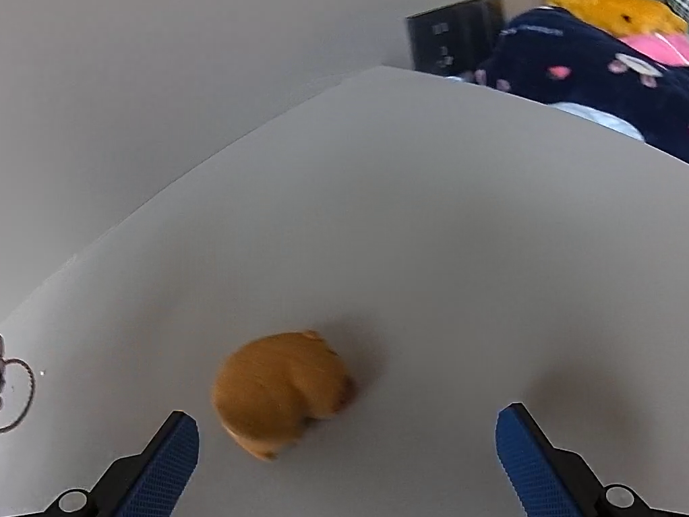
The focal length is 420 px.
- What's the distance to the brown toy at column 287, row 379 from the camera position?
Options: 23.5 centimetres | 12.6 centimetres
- 12.6 centimetres
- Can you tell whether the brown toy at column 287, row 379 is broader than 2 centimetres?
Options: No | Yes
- Yes
